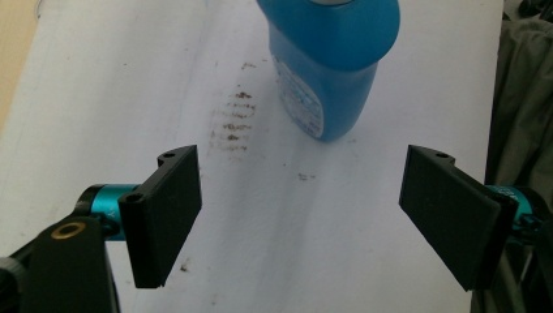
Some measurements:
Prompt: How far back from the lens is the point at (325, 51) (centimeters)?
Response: 12.4 centimeters

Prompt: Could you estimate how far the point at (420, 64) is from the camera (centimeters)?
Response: 28.0 centimeters

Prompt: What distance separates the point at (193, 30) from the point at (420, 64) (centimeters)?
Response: 24.1 centimeters

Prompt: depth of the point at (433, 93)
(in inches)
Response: 10.8 inches

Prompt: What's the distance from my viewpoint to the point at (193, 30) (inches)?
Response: 12.2 inches

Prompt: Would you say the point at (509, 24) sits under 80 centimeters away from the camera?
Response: yes

